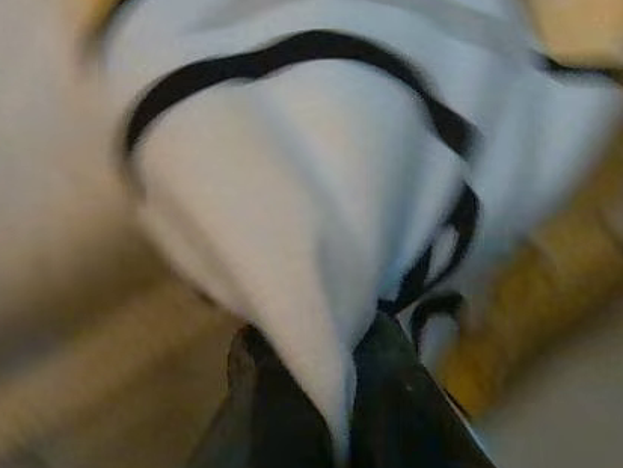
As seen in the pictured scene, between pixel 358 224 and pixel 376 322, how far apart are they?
0.039 feet

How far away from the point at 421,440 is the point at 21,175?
0.150 meters

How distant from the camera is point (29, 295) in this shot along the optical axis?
0.176m

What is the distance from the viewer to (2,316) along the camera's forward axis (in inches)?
6.90

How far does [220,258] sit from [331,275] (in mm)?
13

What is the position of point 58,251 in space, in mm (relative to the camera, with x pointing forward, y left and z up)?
(175, 74, -5)

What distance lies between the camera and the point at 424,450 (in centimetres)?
6.1

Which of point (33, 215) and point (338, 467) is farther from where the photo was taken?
point (33, 215)

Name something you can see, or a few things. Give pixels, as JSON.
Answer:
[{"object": "blanket", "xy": [299, 209]}]

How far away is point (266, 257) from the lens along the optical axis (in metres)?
0.069

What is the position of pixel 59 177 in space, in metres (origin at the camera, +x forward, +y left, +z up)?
(0.172, 0.072, 0.016)

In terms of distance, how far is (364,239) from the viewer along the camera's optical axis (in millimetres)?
74

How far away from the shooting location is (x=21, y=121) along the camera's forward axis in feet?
0.565

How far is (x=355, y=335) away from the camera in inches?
2.70

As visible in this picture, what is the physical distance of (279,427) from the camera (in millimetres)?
61

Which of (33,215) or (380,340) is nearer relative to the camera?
(380,340)

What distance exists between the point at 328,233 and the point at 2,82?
0.143 metres
